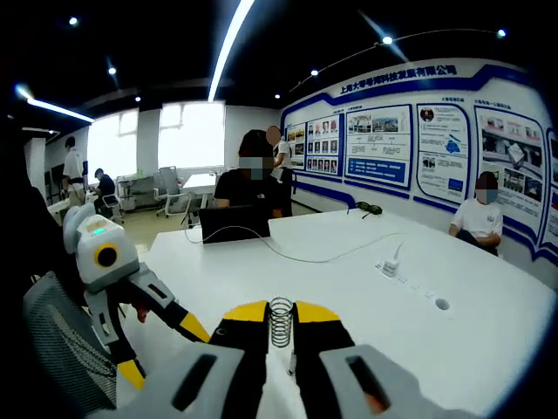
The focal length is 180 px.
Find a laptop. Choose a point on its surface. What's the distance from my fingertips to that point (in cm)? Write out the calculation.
Where the fingertips would meet: at (287, 300), depth ≈ 12.5 cm
Laptop: at (245, 216), depth ≈ 55.8 cm
Forward = object depth − fingertip depth = 55.8 − 12.5 = 43.3 cm
Right of the fingertips ≈ -11.6 cm
Down from the fingertips ≈ -6.2 cm
Straight-line distance = √(forward² + right² + down²) = √(43.3² + (-11.6)² + (-6.2)²) = 45.3 cm
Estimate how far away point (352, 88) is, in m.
2.238
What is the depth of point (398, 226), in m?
0.733
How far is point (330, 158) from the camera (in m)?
3.059
